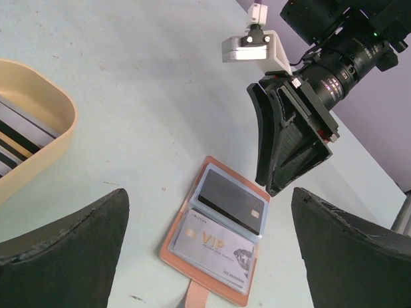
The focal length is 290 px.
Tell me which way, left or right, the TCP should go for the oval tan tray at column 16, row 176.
left
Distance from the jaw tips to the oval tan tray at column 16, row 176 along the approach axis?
5.1 cm
